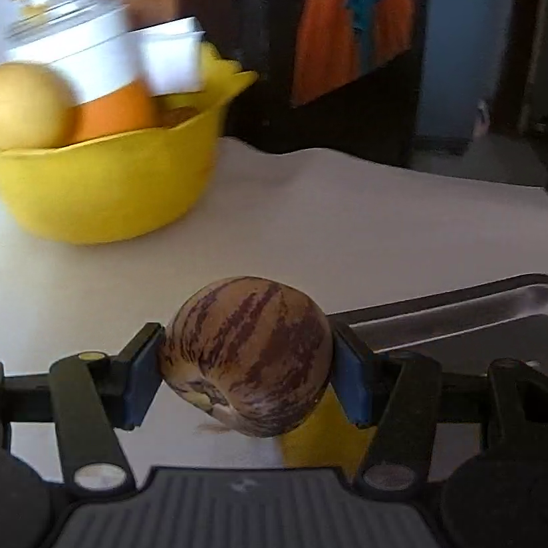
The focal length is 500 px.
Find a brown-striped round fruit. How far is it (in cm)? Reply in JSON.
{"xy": [245, 352], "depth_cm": 12.0}
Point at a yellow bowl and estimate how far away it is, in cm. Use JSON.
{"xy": [120, 187], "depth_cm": 28.8}
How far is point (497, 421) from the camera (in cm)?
7.0
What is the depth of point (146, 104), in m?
0.321
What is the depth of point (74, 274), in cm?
30.9
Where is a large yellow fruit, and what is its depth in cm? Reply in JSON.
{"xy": [20, 106], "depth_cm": 23.6}
